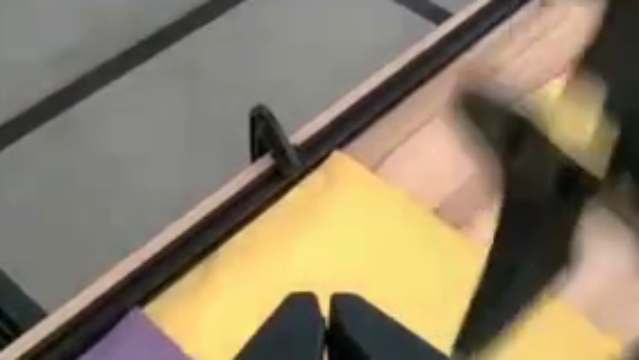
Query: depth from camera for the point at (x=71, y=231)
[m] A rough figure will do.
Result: 1.55 m
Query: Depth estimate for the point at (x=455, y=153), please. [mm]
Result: 667 mm
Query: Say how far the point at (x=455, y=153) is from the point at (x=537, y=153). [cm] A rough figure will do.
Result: 39 cm
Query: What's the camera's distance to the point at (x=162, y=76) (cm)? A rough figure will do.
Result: 189 cm
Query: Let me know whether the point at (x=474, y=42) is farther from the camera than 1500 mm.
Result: no
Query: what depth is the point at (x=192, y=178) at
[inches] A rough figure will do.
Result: 66 in
